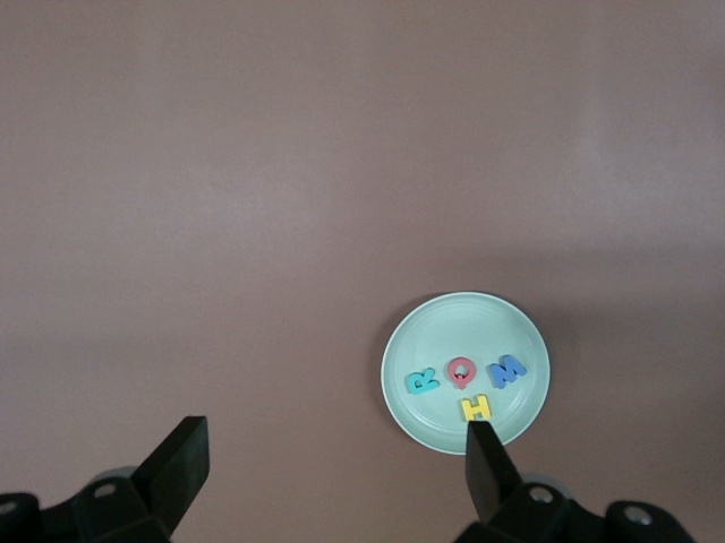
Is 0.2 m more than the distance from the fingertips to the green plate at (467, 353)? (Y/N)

N

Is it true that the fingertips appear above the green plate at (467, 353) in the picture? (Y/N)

N

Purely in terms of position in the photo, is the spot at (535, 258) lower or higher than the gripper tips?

higher

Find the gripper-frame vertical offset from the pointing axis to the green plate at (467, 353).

0.065 m down

